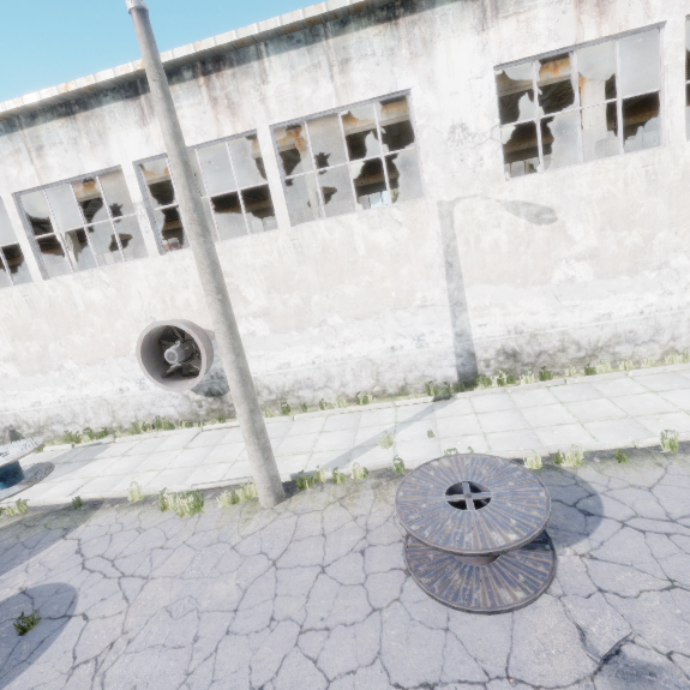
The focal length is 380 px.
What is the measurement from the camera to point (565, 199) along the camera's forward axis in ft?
30.8

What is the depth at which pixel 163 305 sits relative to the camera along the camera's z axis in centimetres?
1183

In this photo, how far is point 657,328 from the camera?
9.88 metres

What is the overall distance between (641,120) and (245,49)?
2322cm

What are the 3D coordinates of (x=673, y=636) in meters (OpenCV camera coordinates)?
(3.44, 3.04, 4.00)

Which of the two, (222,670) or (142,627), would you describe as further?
(142,627)

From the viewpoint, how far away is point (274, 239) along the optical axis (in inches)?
424

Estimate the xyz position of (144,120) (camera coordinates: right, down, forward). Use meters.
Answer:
(-5.44, -6.12, 10.43)

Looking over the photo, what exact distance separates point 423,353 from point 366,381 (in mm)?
1870

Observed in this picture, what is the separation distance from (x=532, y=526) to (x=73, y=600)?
7045 mm

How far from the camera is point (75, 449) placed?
12783mm

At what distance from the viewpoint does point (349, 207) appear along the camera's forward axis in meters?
31.5

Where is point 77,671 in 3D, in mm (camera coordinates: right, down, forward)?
(-3421, 4177, 5156)

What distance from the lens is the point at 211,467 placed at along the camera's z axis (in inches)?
381

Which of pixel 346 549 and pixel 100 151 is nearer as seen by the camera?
pixel 346 549

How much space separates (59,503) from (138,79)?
10938 millimetres

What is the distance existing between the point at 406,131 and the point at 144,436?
761 inches

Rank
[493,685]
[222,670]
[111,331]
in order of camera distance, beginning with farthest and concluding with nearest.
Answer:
[111,331], [222,670], [493,685]

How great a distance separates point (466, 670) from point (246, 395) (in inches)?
195

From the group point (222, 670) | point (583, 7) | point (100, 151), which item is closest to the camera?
point (222, 670)

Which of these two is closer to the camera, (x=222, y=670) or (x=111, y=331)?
(x=222, y=670)

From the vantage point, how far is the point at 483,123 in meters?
9.21

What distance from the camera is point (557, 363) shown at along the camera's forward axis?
10.5 meters
